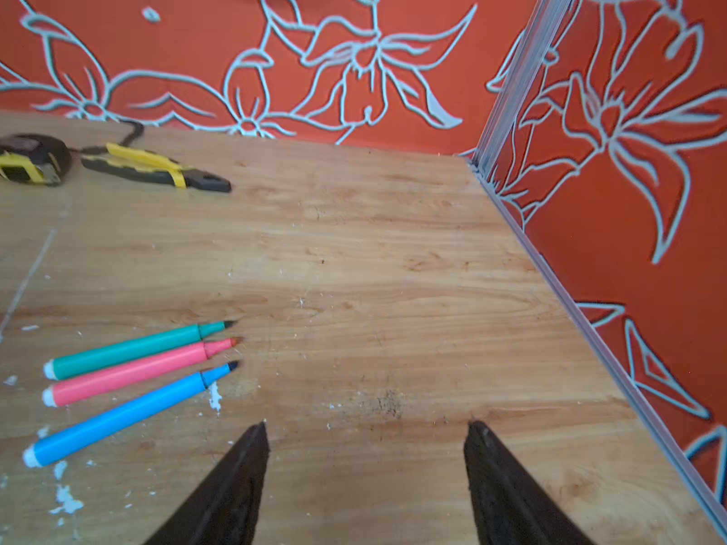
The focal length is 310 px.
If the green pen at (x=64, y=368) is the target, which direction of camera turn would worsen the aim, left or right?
right
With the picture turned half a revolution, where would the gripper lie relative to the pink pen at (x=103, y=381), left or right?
left
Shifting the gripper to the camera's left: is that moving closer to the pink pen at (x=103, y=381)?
yes
